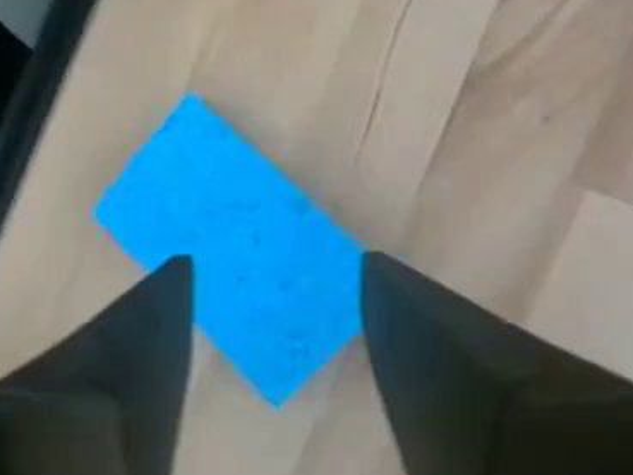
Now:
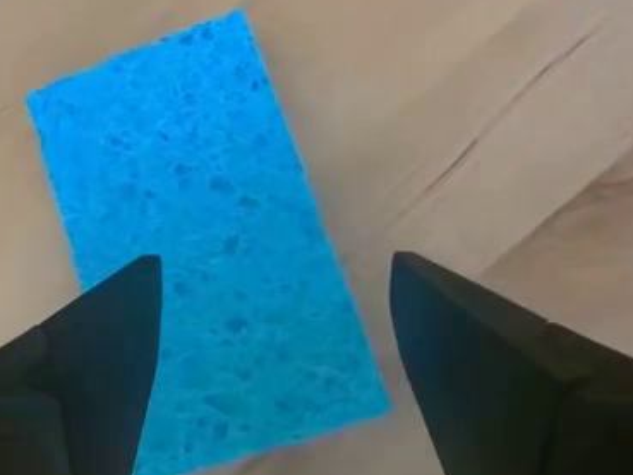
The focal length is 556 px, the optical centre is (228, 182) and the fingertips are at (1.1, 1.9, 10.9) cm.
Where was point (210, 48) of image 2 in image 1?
[182, 126]
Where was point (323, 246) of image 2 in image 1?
[316, 212]
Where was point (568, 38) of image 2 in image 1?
out of view
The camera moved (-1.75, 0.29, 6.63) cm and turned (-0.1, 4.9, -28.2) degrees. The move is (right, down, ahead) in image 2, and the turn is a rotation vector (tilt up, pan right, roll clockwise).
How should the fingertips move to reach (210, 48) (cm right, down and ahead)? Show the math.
Same point in image 1: (182, 126)
Lens distortion: small
With the camera's turn undone = (182, 126) rotated by (0.1, -4.9, 28.2) degrees = (168, 98)
Disparity in y = 98 - 48 = 50 px
Pixels from centre = 98 - 182 = -84 px
Depth = (focal length × move down - pixels from centre × move ahead) / disparity = (556 × 0.29 - (-84) × 6.63) / 50 = (161.24 - (-556.92)) / 50 = 718.16 / 50 = 14.4 cm
Right of the camera = (x - centre x) × depth / focal length = (210 - 228) × 14.4 / 556 = -0.5 cm
Down from the camera = (y - centre y) × depth / focal length = (48 - 182) × 14.4 / 556 = -3.5 cm
Offset = (right, down, depth) - fingertips = (-0.5, -3.5, 14.4) - (1.1, 1.9, 10.9) = (-1.6, -5.4, 3.5) cm
Between the fingers? no
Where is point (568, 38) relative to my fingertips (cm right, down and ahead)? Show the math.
Same point in image 1: out of view, so can't triangulate
Depth ≈ 15.0 cm
Right of the camera = (x - centre x) × depth / focal length = (568 - 228) × 15.0 / 556 = 9.2 cm
Down from the camera = (y - centre y) × depth / focal length = (38 - 182) × 15.0 / 556 = -3.9 cm
Offset = (right, down, depth) - fingertips = (9.2, -3.9, 15.0) - (1.1, 1.9, 10.9) = (8.1, -5.8, 4.1) cm
Between the fingers? no
